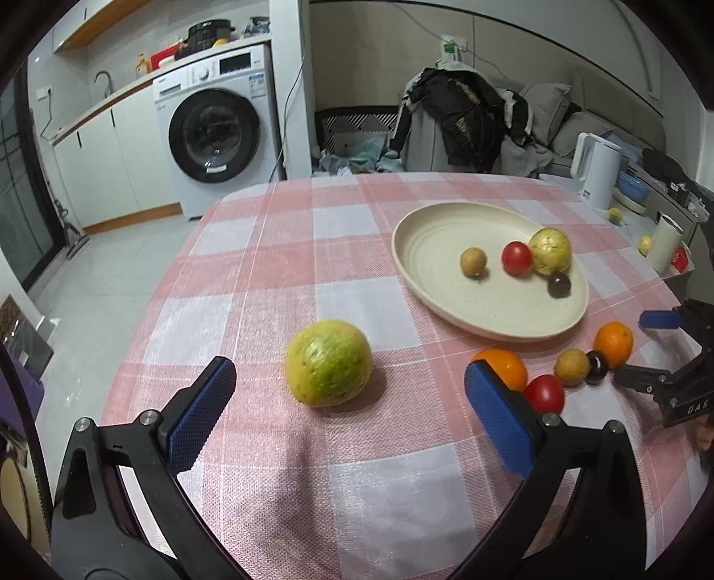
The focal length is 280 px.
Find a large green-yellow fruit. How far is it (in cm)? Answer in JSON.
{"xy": [328, 359], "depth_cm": 13.2}
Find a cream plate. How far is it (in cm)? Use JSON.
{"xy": [504, 307], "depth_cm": 20.3}
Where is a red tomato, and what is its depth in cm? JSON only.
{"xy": [544, 393], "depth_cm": 12.5}
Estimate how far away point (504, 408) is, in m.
0.07
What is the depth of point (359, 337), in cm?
14.8
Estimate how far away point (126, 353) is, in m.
0.17
